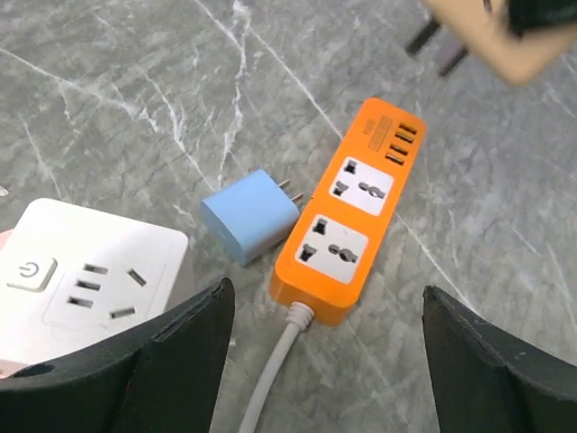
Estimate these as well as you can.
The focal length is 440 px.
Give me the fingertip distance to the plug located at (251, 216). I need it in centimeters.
11.4cm
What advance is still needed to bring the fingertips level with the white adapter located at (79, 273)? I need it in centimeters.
0.5cm
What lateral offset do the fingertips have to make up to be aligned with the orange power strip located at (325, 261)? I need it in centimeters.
0.6cm left
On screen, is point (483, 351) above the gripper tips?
no
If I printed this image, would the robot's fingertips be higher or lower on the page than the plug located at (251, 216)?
lower
